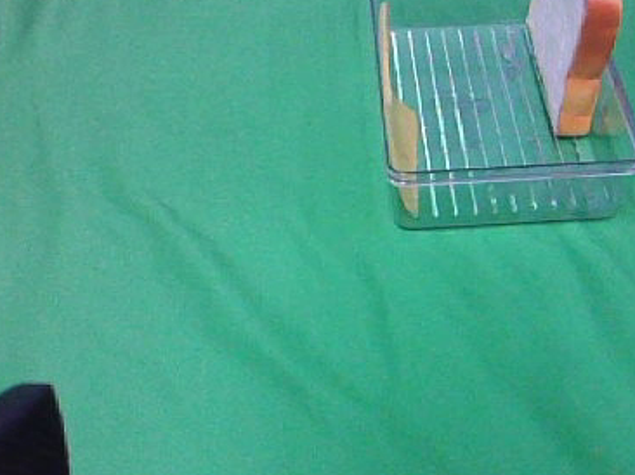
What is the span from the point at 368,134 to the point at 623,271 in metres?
0.17

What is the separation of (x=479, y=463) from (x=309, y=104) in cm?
24.5

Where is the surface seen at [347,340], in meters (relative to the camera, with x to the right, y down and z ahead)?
(0.015, 0.050, 0.417)

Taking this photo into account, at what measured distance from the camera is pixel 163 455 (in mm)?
387

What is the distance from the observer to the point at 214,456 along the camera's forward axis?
385 mm

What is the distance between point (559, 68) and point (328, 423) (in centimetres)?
23.8

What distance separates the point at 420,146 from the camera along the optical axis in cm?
49.5

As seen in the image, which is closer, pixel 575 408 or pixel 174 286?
pixel 575 408

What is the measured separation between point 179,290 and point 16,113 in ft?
0.56

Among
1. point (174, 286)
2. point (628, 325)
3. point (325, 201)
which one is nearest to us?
point (628, 325)

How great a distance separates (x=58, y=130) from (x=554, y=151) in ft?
0.95

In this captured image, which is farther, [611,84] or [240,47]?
[240,47]

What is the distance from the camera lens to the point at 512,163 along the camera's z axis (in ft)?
1.59

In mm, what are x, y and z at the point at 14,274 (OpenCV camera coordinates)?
(-153, 19, 453)

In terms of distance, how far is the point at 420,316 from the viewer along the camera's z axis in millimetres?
423

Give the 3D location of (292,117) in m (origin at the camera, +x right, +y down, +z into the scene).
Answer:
(-0.015, -0.073, 0.517)

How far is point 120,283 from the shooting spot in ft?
1.46

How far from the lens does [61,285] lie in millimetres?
447

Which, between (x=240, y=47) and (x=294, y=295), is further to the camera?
(x=240, y=47)

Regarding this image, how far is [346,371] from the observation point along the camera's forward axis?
0.41m

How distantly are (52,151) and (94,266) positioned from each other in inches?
3.57

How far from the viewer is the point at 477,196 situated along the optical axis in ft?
1.52

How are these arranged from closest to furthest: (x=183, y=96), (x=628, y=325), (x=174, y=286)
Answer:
(x=628, y=325) → (x=174, y=286) → (x=183, y=96)
